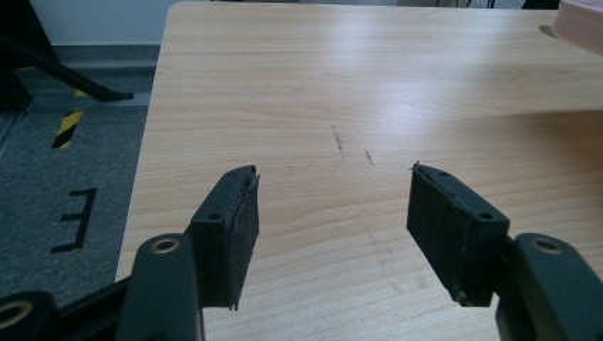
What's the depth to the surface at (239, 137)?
23.7 cm
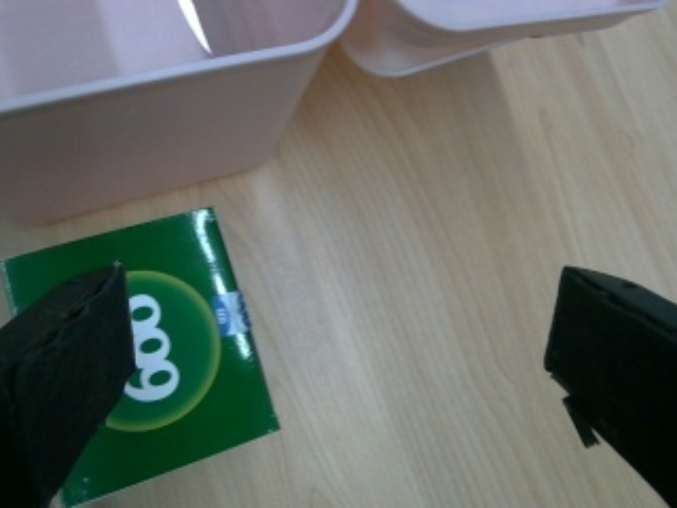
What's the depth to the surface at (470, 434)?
26.5 cm
